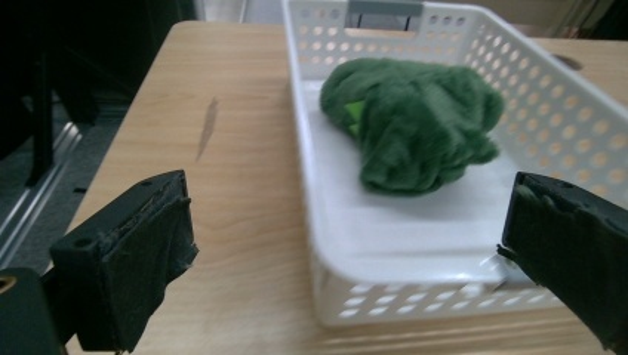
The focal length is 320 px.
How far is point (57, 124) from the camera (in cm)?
116.1
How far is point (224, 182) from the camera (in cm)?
24.3
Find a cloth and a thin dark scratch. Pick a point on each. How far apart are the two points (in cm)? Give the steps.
Cloth: at (415, 126), depth ≈ 21.0 cm
Thin dark scratch: at (208, 127), depth ≈ 28.6 cm
Gap across the image ≈ 16.1 cm
Depth gap = 28.6 - 21.0 = 7.6 cm
Total distance = √(gap across the image² + depth gap²) = √(16.1² + 7.6²) = 17.8 cm
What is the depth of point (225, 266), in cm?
19.6
